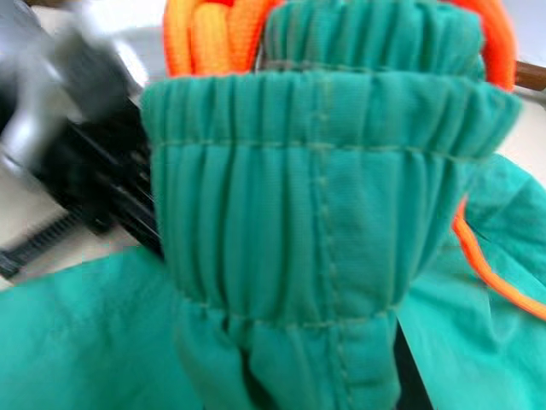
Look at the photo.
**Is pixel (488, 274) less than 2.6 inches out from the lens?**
no

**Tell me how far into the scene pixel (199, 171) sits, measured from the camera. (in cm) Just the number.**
6.3

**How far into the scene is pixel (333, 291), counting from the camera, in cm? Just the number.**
6.2

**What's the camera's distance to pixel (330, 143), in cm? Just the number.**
6.6

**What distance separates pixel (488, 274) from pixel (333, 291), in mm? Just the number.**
106

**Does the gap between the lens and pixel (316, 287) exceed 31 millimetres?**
yes

